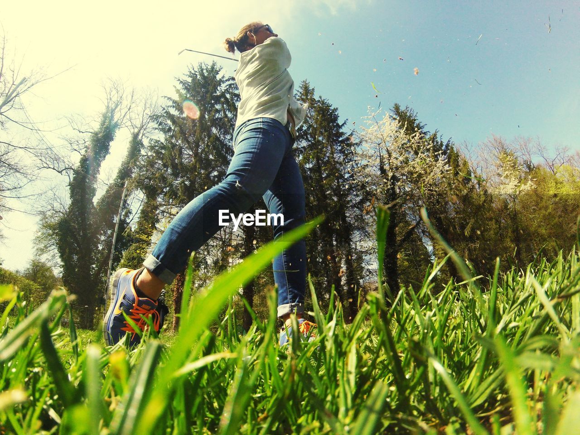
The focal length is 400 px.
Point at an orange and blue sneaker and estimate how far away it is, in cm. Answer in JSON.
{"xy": [129, 307], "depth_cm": 125.9}
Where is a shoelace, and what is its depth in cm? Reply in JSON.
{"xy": [140, 319], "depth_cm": 129.3}
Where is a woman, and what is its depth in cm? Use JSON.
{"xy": [235, 191], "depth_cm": 143.1}
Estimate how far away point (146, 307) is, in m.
1.276
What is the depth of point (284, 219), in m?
1.687
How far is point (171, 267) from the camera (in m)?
1.304
